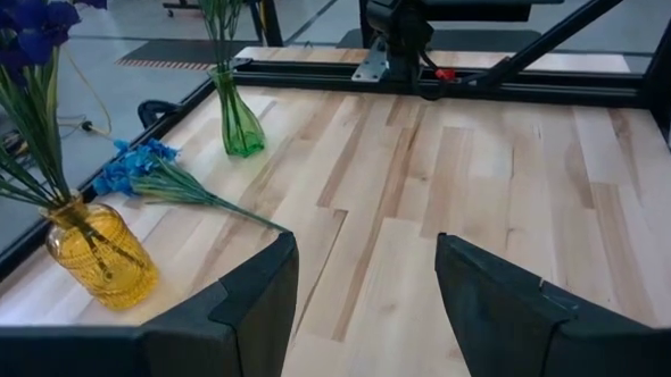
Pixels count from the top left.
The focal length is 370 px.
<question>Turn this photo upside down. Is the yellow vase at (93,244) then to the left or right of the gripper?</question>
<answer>Right</answer>
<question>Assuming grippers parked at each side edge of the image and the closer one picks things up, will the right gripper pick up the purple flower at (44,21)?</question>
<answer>No</answer>
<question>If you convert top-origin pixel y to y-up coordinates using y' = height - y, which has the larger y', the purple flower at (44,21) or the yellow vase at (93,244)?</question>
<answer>The purple flower</answer>
